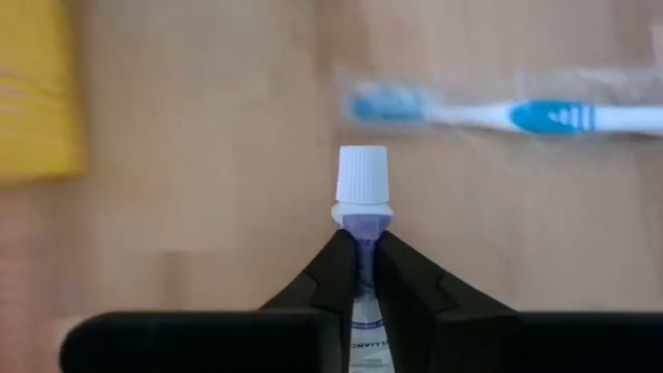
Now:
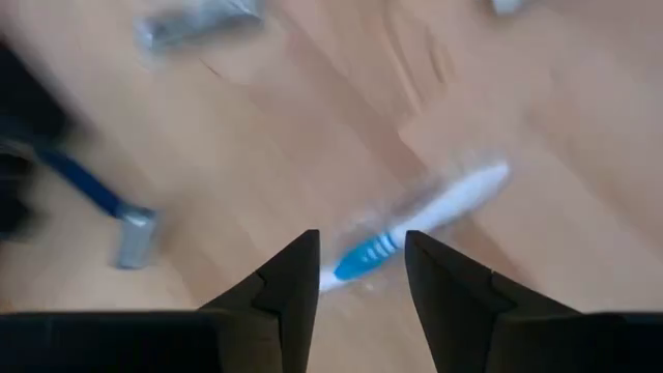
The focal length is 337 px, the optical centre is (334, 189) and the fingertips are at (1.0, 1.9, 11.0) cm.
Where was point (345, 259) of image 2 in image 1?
[534, 105]
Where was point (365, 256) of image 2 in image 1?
[554, 115]
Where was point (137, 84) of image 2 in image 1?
out of view
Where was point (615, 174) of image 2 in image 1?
out of view
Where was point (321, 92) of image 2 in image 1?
out of view
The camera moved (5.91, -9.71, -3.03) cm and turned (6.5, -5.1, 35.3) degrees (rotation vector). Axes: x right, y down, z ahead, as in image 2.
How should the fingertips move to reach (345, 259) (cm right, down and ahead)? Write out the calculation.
In image 1: (534, 105)
Lens distortion: small
Corrected for the turn = (534, 105) rotated by (-6.5, 5.1, -35.3) degrees = (489, 31)
Disparity in y = 31 - 259 = -228 px
Pixels from centre = 31 - 189 = -158 px
Depth = (focal length · move down - pixels from centre · move ahead) / disparity = (337 · (-9.71) - (-158) · (-3.03)) / (-228) = (-3272.27 - 478.74) / (-228) = -3751.01 / (-228) = 16.5 cm
Right of the camera = (x - centre x) · depth / focal length = (345 - 334) · 16.5 / 337 = 0.5 cm
Down from the camera = (y - centre y) · depth / focal length = (259 - 189) · 16.5 / 337 = 3.4 cm
From the fingertips = (right, down, depth) - fingertips = (0.5, 3.4, 16.5) - (1.0, 1.9, 11.0) = (-0.5, 1.5, 5.5) cm
Between the fingers? no
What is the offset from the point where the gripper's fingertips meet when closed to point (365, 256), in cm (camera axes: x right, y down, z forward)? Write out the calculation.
In image 1: (554, 115)
Lens distortion: small
Corrected for the turn = (554, 115) rotated by (-6.5, 5.1, -35.3) degrees = (512, 26)
Disparity in y = 26 - 256 = -230 px
Pixels from centre = 26 - 189 = -163 px
Depth = (focal length · move down - pixels from centre · move ahead) / disparity = (337 · (-9.71) - (-163) · (-3.03)) / (-230) = (-3272.27 - 493.89) / (-230) = -3766.16 / (-230) = 16.4 cm
Right of the camera = (x - centre x) · depth / focal length = (365 - 334) · 16.4 / 337 = 1.5 cm
Down from the camera = (y - centre y) · depth / focal length = (256 - 189) · 16.4 / 337 = 3.3 cm
From the fingertips = (right, down, depth) - fingertips = (1.5, 3.3, 16.4) - (1.0, 1.9, 11.0) = (0.5, 1.4, 5.4) cm
Between the fingers? no
